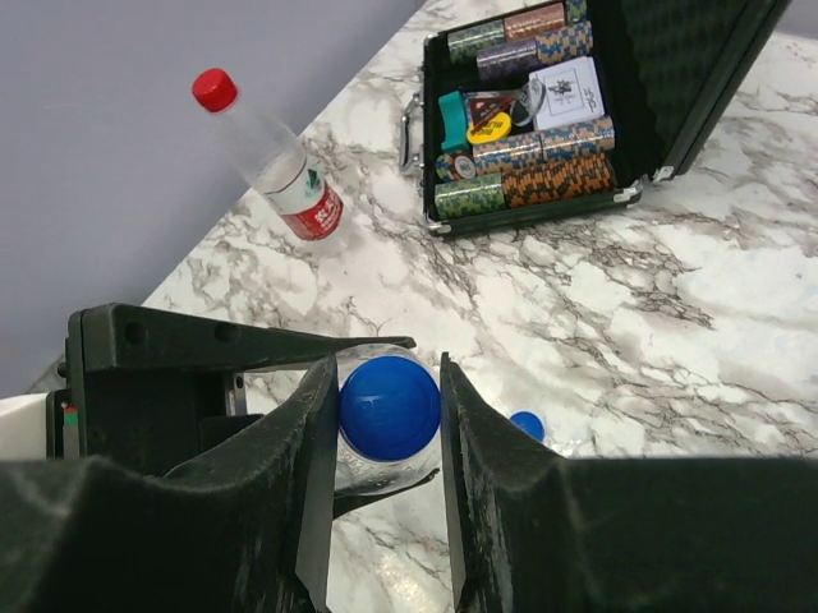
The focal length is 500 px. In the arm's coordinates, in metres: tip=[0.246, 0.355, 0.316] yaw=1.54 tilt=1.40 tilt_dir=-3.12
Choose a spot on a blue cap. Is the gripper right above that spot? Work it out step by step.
Blue cap: at (390, 396)
Going straight down, the gripper lands at: (391, 375)
Gap right in the image: about 0.001 m
Gap up in the image: about -0.009 m
Image right, in the arm's axes = (cos(yaw), sin(yaw)) = (cos(1.54), sin(1.54)) = (0.031, 1.000)
Image up, in the arm's axes = (-sin(yaw), cos(yaw)) = (-1.000, 0.031)
Move = gap right * image right + gap up * image up = 0.001 * (0.031, 1.000) + (-0.009) * (-1.000, 0.031) = (0.009, 0.001) m
New position = tip + move = (0.246, 0.355) + (0.009, 0.001) = (0.255, 0.356) m
Length of the move = sqrt(0.009^2 + 0.001^2) = 0.009 m
Lined up (within 0.02 m)? 0.009 < 0.02, so yes
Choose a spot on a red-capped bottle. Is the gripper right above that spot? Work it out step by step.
Red-capped bottle: at (269, 153)
Going straight down, the gripper lands at: (391, 375)
Gap right in the image: about -0.161 m
Gap up in the image: about 0.274 m
Image right, in the arm's axes = (cos(yaw), sin(yaw)) = (cos(1.54), sin(1.54)) = (0.031, 1.000)
Image up, in the arm's axes = (-sin(yaw), cos(yaw)) = (-1.000, 0.031)
Move = gap right * image right + gap up * image up = -0.161 * (0.031, 1.000) + 0.274 * (-1.000, 0.031) = (-0.279, -0.153) m
New position = tip + move = (0.246, 0.355) + (-0.279, -0.153) = (-0.033, 0.202) m
Length of the move = sqrt((-0.279)^2 + (-0.153)^2) = 0.318 m
Lined up (within 0.02 m)? 0.318 >= 0.02, so no
